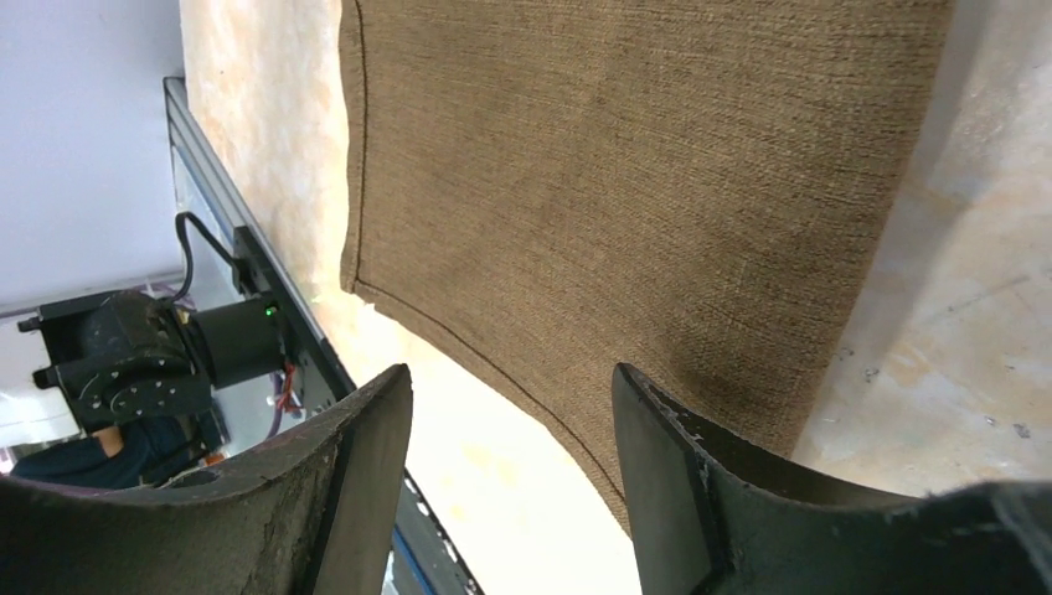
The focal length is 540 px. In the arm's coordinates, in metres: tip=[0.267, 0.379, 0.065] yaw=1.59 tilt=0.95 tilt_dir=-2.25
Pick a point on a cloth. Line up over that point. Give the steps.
Cloth: at (625, 160)
Where the gripper would land: (611, 334)
Offset right in the image ≈ 0.003 m
Offset up in the image ≈ 0.056 m
Image right, in the arm's axes = (cos(yaw), sin(yaw)) = (cos(1.59), sin(1.59)) = (-0.019, 1.000)
Image up, in the arm's axes = (-sin(yaw), cos(yaw)) = (-1.000, -0.019)
Move = offset right × image right + offset up × image up = 0.003 × (-0.019, 1.000) + 0.056 × (-1.000, -0.019) = (-0.056, 0.002) m
Goal = tip + move = (0.267, 0.379) + (-0.056, 0.002) = (0.211, 0.381) m
Distance to move = √((-0.056)² + 0.002²) = 0.056 m
Lined up to begin with (within 0.02 m)? 0.056 ≥ 0.02, so no
